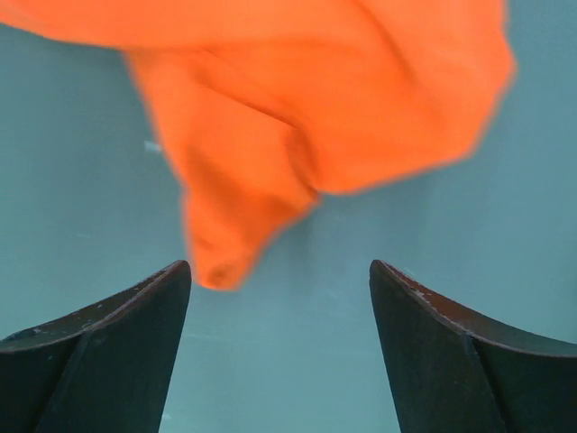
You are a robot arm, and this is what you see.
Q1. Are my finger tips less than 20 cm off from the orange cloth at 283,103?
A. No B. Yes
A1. B.

